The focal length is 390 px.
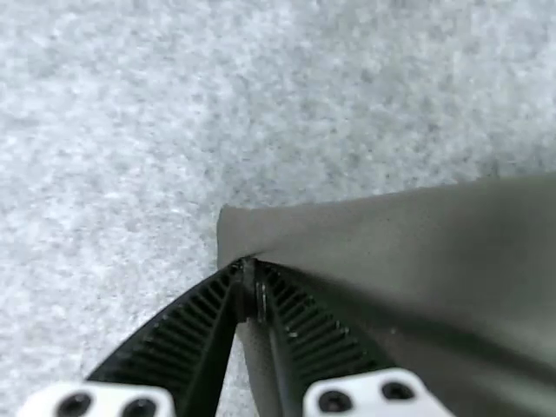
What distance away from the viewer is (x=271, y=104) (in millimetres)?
109

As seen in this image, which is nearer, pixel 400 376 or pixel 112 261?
pixel 400 376

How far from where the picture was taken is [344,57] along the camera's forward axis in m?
0.11

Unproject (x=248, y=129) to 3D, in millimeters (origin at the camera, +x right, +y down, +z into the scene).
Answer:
(-5, -21, 110)

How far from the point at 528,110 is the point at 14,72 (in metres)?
0.14

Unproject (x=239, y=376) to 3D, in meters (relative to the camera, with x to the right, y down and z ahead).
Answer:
(-0.009, 0.054, 0.124)

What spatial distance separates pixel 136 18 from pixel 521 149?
11.1 cm

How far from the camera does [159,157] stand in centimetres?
11.1

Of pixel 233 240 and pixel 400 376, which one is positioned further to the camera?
pixel 233 240

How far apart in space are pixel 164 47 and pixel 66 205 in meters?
0.05

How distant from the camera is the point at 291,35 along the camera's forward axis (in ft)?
0.35

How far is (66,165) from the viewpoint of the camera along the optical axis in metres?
0.11

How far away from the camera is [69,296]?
0.12 m

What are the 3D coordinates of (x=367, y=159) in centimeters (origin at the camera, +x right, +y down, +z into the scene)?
(2.8, -1.3, 11.2)

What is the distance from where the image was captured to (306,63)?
0.11 m

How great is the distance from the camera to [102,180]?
0.365 feet

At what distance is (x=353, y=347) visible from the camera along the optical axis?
0.09 meters

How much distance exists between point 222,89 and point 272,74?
14 millimetres

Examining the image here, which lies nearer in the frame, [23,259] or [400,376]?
[400,376]

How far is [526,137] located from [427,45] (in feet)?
0.12

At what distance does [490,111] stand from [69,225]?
0.12 meters
